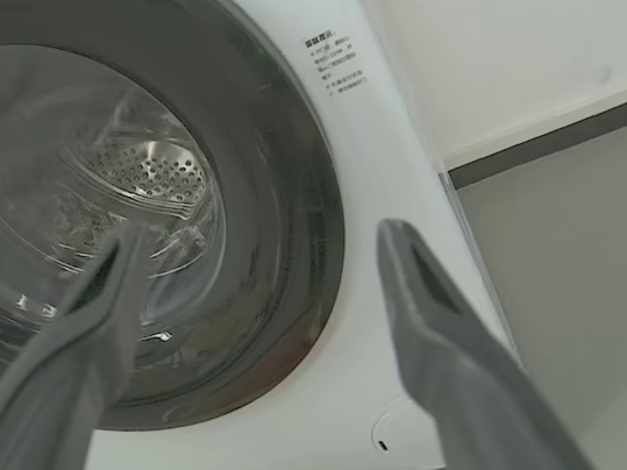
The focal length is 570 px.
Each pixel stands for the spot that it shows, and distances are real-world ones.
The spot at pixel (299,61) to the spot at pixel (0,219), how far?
35.6 cm
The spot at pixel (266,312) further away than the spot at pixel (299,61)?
yes
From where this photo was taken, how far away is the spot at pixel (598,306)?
78.3 cm
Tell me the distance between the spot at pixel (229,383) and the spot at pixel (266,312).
9.4 cm
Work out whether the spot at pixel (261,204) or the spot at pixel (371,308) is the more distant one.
the spot at pixel (371,308)
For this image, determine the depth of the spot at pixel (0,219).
55.1 cm
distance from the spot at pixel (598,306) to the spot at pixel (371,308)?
40.3 cm
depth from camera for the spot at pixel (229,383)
54.4 cm
